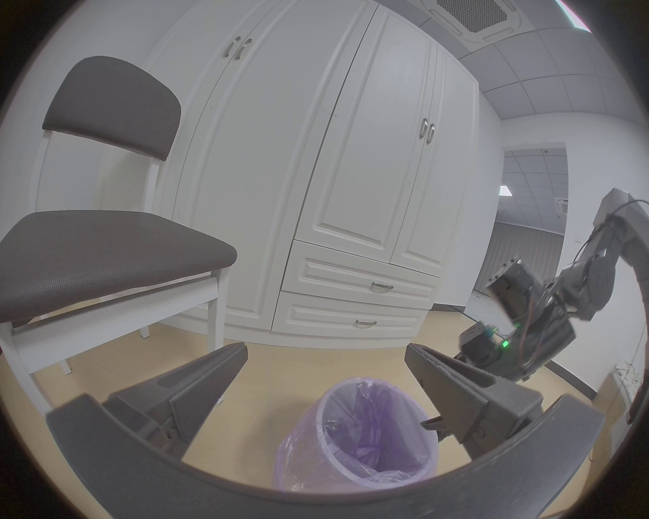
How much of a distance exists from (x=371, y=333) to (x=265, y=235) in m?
0.639

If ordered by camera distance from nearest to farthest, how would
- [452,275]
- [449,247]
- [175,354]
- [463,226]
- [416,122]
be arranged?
[175,354]
[416,122]
[449,247]
[463,226]
[452,275]

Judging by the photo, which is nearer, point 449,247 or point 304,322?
point 304,322

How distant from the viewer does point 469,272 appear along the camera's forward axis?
1793mm

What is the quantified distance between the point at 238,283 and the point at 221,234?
0.562ft

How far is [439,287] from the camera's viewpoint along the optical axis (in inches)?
32.62

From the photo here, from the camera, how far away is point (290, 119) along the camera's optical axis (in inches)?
17.87

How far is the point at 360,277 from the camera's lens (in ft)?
2.200

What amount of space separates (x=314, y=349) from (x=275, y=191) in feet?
2.140

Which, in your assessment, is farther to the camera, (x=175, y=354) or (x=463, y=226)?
(x=463, y=226)

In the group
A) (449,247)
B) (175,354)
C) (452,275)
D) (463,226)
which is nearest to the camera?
(175,354)

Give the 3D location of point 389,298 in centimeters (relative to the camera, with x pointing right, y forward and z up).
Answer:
(29.4, 74.3, -16.9)

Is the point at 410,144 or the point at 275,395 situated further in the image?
the point at 410,144

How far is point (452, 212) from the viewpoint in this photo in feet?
2.386

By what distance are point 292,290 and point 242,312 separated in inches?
8.08

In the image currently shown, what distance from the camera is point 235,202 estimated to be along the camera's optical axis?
48.6cm

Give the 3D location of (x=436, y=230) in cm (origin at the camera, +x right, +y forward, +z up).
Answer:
(52.4, 72.7, 13.8)

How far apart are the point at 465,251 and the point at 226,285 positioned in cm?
227.6

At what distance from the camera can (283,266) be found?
22.97 inches

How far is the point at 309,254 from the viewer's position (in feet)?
1.948

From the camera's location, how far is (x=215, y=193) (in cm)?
46.1

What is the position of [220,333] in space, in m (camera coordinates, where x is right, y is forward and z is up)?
(-0.212, 0.312, -0.150)

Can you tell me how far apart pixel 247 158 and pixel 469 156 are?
1.053 meters
